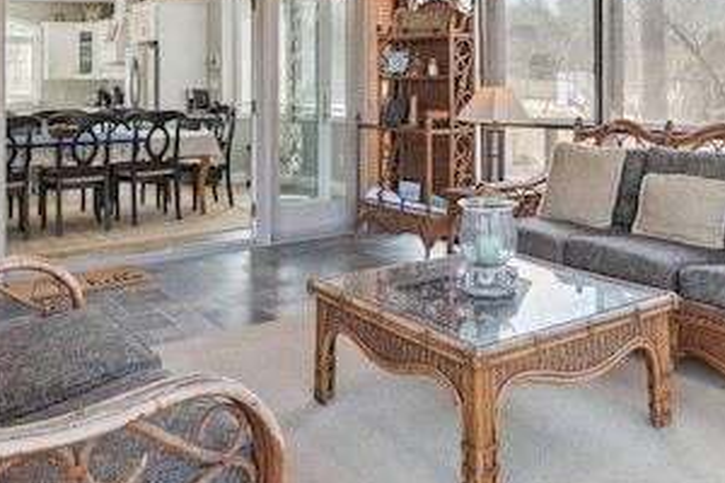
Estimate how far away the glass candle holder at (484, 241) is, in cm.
295.1
